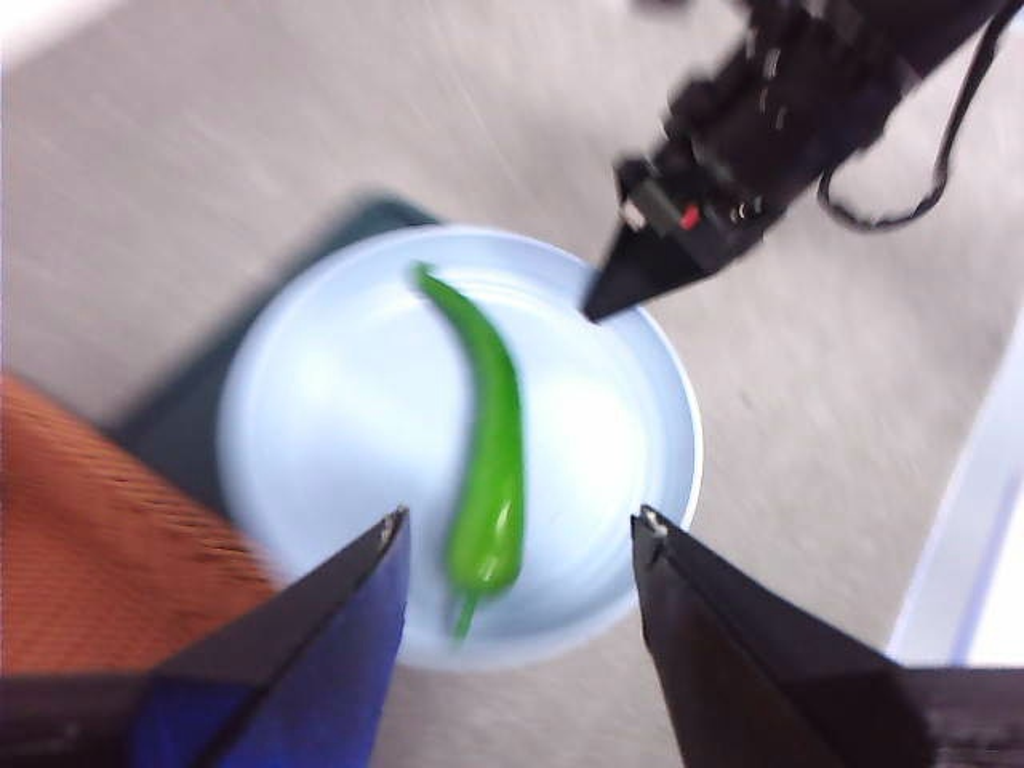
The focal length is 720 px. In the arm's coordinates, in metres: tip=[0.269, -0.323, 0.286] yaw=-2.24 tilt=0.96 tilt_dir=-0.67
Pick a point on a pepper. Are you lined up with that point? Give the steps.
Pepper: at (487, 464)
Going straight down, the gripper lands at: (525, 755)
Offset right in the image ≈ -0.017 m
Offset up in the image ≈ 0.107 m
Image right, in the arm's axes = (cos(yaw), sin(yaw)) = (cos(-2.24), sin(-2.24)) = (-0.620, -0.784)
Image up, in the arm's axes = (-sin(yaw), cos(yaw)) = (0.784, -0.620)
Move = offset right × image right + offset up × image up = -0.017 × (-0.620, -0.784) + 0.107 × (0.784, -0.620) = (0.094, -0.053) m
Goal = tip + move = (0.269, -0.323) + (0.094, -0.053) = (0.363, -0.376) m
Distance to move = √(0.094² + (-0.053)²) = 0.108 m
Lined up (within 0.02 m)? 0.108 ≥ 0.02, so no
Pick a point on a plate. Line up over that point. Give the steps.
Plate: at (607, 416)
Going straight down, the gripper lands at: (525, 755)
Offset right in the image ≈ 0.048 m
Offset up in the image ≈ 0.167 m
Image right, in the arm's axes = (cos(yaw), sin(yaw)) = (cos(-2.24), sin(-2.24)) = (-0.620, -0.784)
Image up, in the arm's axes = (-sin(yaw), cos(yaw)) = (0.784, -0.620)
Move = offset right × image right + offset up × image up = 0.048 × (-0.620, -0.784) + 0.167 × (0.784, -0.620) = (0.101, -0.141) m
Goal = tip + move = (0.269, -0.323) + (0.101, -0.141) = (0.370, -0.464) m
Distance to move = √(0.101² + (-0.141)²) = 0.173 m
Lined up before the move (within 0.02 m)? 0.173 ≥ 0.02, so no
